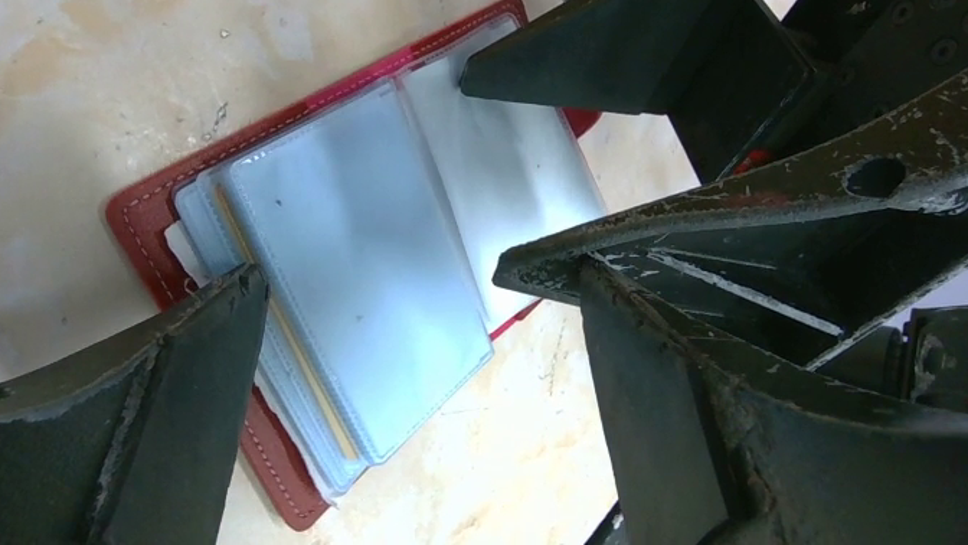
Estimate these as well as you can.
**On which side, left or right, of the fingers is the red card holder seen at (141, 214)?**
left

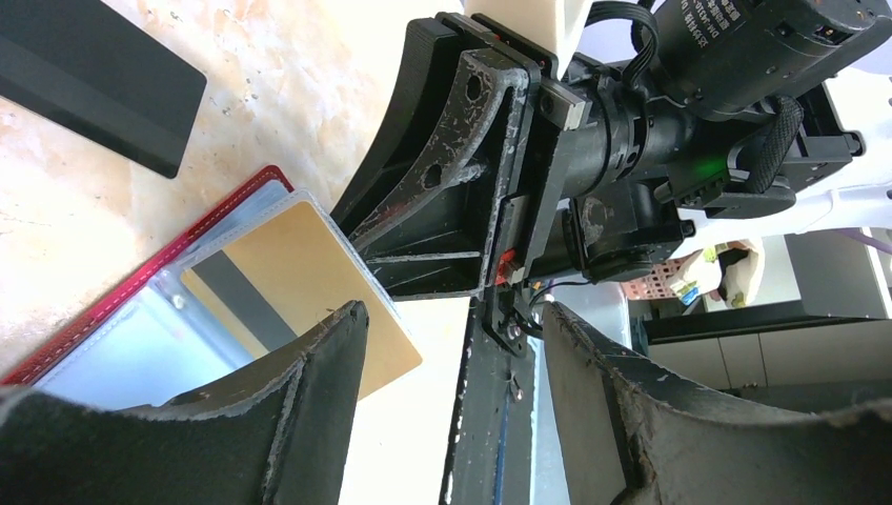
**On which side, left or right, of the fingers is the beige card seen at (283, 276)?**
left

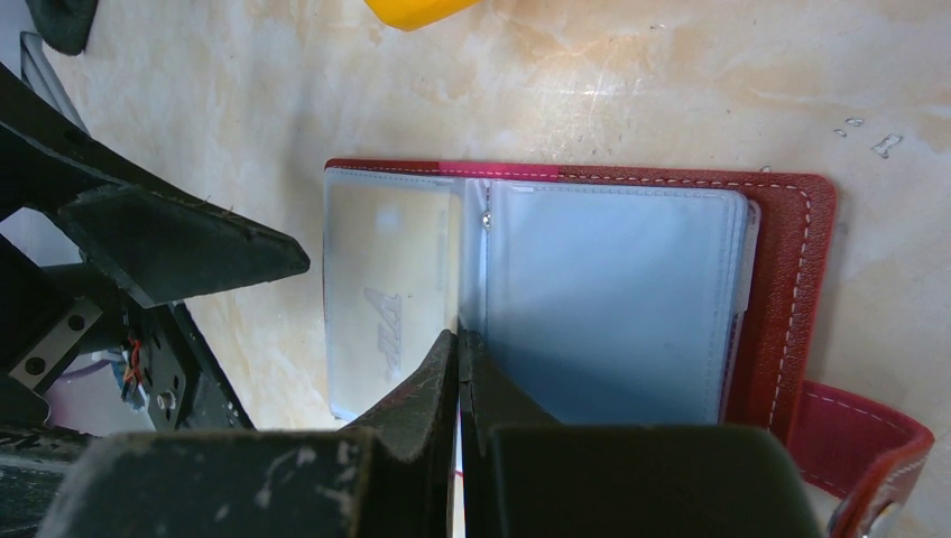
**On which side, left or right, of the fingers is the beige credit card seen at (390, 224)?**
left

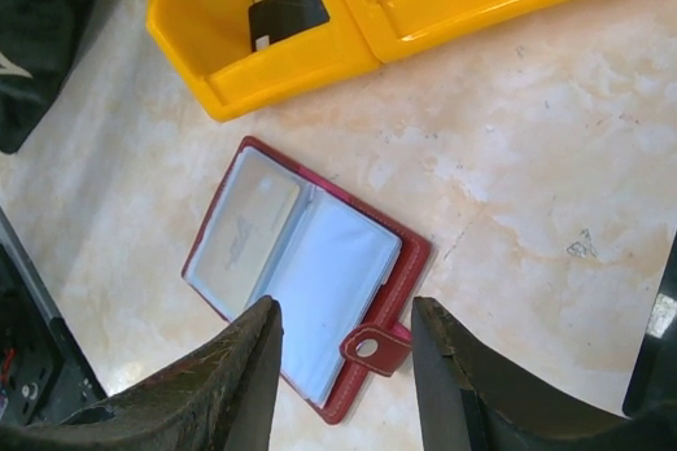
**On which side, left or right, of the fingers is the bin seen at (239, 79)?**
left

